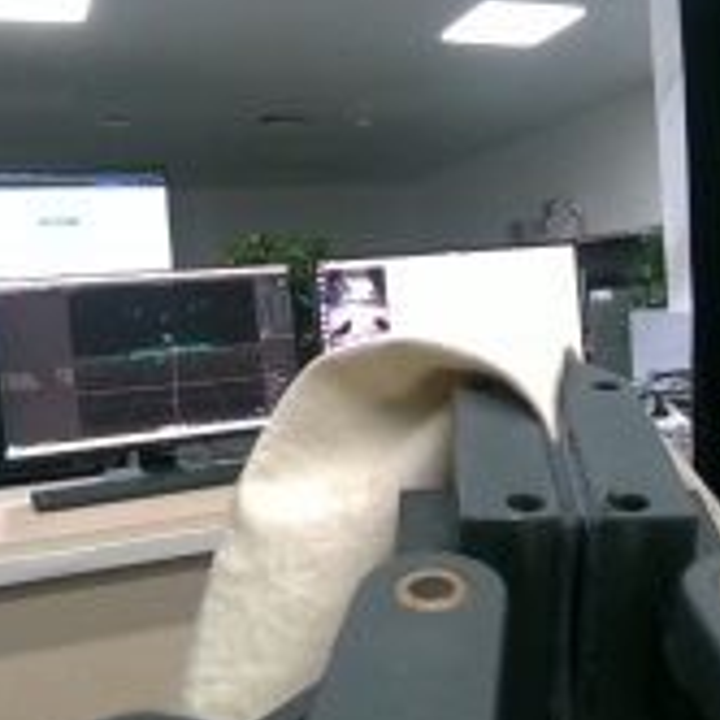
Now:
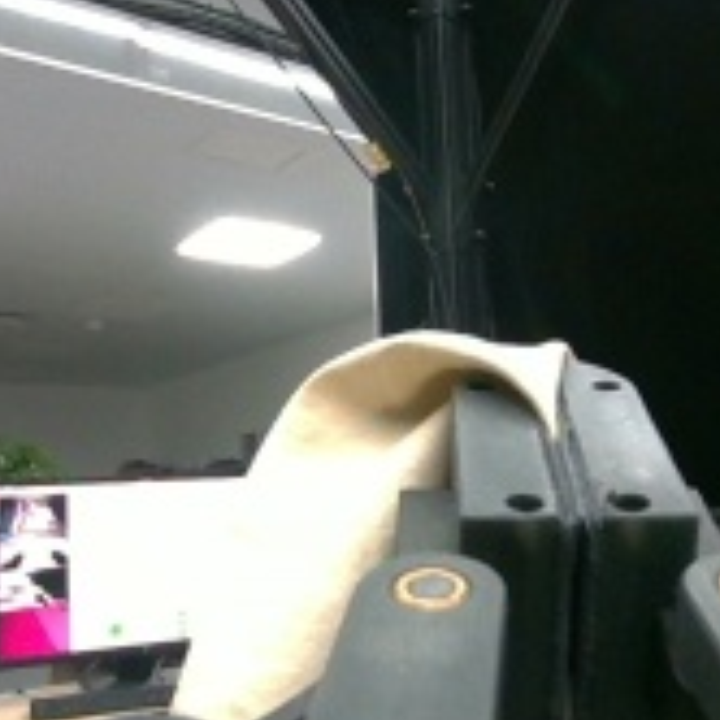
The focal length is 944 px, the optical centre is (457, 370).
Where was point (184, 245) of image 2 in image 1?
[448, 31]
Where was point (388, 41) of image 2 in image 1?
out of view
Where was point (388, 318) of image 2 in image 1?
[692, 78]
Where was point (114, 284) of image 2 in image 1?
[383, 78]
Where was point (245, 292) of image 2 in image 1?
[507, 77]
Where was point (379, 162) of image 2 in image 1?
out of view
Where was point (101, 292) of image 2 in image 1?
[371, 88]
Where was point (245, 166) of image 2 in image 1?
out of view
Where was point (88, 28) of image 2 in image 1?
out of view
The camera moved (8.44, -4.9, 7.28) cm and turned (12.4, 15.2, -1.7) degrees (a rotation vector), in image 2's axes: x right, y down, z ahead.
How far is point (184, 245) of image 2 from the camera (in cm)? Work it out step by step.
In image 1: (448, 31)
Lens distortion: small
With the camera's turn undone = (448, 31) rotated by (-12.4, -15.2, 1.7) degrees = (204, 237)
Disparity in x = 204 - 184 = 20 px
Pixels from centre = 204 - 457 = -253 px
Depth = (focal length * move right - pixels from centre * move ahead) / disparity = (944 * 8.44 - (-253) * 7.28) / 20 = (7967.36 - (-1841.84)) / 20 = 9809.2 / 20 = 490.5 cm
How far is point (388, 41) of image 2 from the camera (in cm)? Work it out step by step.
In image 1: out of view, so can't triangulate
Estimated depth: about 166.8 cm
